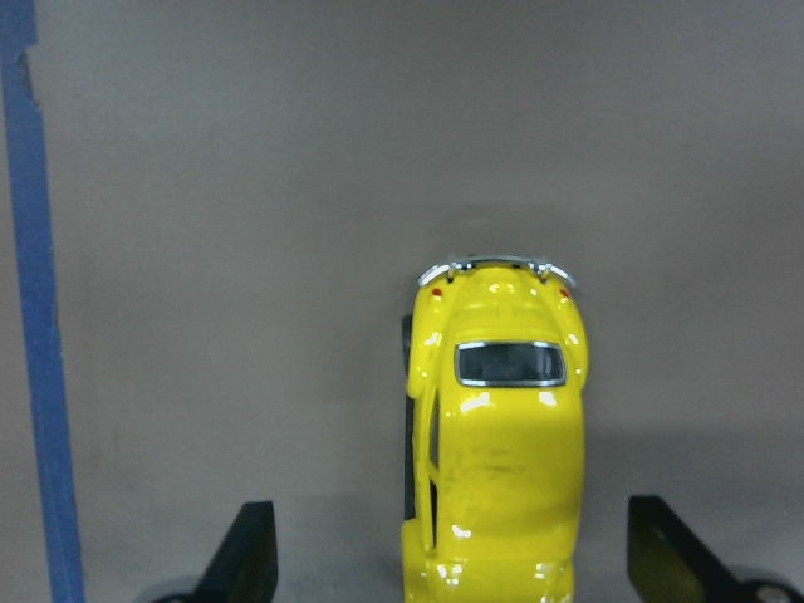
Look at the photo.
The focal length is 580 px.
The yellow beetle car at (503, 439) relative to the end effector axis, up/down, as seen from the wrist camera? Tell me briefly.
Just 1.1 in up.
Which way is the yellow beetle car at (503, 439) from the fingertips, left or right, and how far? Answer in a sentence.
It comes to 0.5 in right.
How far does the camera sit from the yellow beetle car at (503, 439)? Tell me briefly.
Estimated at 5.5 in.
